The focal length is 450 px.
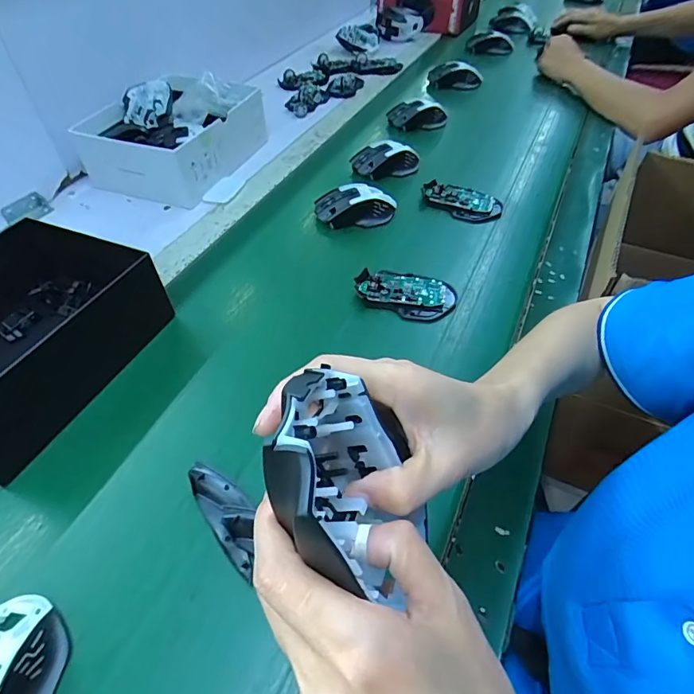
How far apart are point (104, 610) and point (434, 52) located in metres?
1.208

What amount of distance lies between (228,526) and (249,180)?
55.0cm

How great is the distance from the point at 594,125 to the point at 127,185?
80.5 cm

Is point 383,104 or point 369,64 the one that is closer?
point 383,104

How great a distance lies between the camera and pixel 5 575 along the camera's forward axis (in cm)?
33.4

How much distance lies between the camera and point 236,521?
1.137ft

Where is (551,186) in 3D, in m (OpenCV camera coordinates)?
(0.313, -0.245, 0.689)

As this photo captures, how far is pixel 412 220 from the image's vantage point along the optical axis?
2.087 ft

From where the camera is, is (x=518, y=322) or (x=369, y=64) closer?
(x=518, y=322)

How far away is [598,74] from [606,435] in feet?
2.034

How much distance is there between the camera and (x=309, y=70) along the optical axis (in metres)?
1.017

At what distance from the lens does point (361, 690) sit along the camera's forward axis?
0.139 meters

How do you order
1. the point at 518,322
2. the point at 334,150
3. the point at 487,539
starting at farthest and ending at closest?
the point at 334,150 > the point at 518,322 > the point at 487,539

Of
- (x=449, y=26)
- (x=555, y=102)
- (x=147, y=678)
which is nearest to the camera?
(x=147, y=678)

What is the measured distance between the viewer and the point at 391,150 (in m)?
0.693

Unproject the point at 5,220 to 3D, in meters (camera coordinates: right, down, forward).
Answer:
(-0.486, -0.179, 0.640)

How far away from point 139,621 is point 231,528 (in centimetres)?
8.3

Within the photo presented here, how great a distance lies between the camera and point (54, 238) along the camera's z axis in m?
0.499

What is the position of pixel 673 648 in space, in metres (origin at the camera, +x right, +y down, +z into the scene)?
(0.147, 0.135, 0.202)

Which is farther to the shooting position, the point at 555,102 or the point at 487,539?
the point at 555,102

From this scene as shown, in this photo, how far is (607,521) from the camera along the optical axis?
272mm

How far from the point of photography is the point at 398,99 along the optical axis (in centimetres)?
85.8

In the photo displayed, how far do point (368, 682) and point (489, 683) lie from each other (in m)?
0.047
